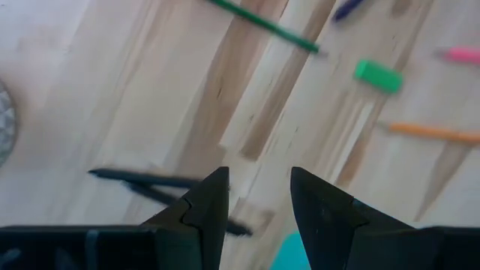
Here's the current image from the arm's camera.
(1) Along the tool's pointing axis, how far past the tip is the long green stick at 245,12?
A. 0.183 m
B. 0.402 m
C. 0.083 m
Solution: A. 0.183 m
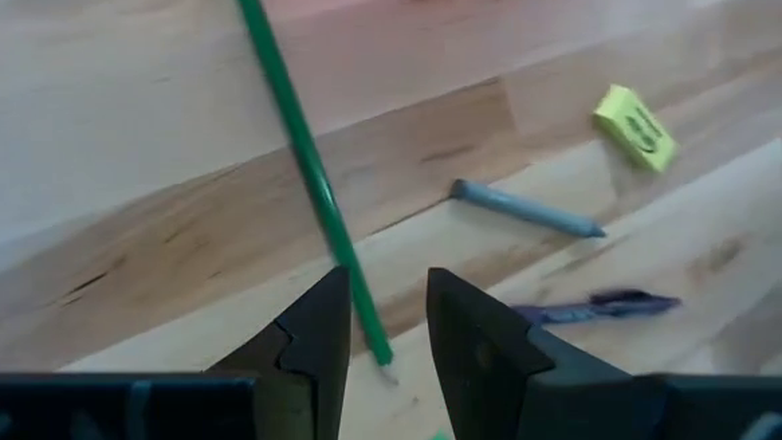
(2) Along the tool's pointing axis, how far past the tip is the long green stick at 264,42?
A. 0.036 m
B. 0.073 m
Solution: B. 0.073 m
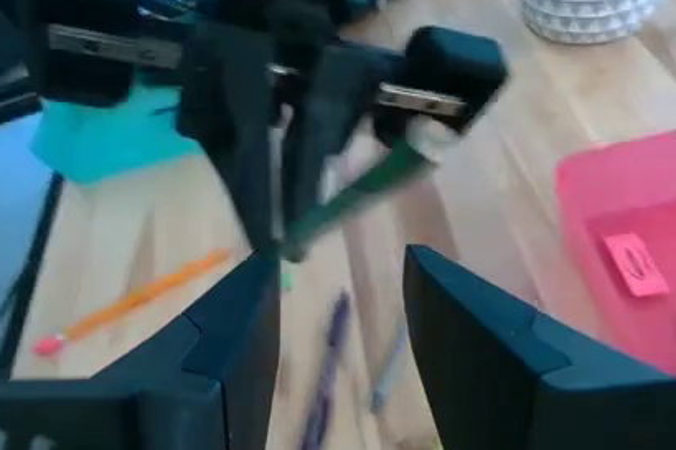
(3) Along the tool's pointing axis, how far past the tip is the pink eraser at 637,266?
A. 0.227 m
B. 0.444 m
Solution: A. 0.227 m
